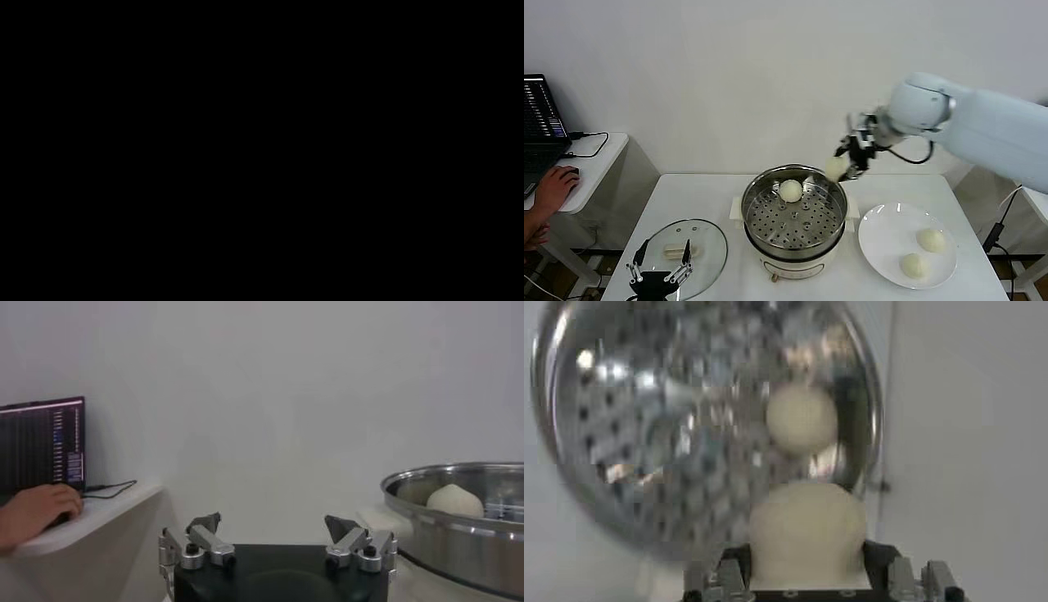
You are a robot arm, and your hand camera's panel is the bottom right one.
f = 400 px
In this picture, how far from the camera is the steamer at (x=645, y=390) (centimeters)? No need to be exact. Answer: 37
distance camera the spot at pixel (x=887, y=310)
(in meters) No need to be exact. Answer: 0.71
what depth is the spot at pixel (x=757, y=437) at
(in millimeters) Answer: 410
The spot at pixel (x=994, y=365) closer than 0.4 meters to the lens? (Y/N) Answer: N
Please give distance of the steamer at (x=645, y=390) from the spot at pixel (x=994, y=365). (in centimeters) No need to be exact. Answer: 43
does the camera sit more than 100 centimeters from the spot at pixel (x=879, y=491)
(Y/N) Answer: N
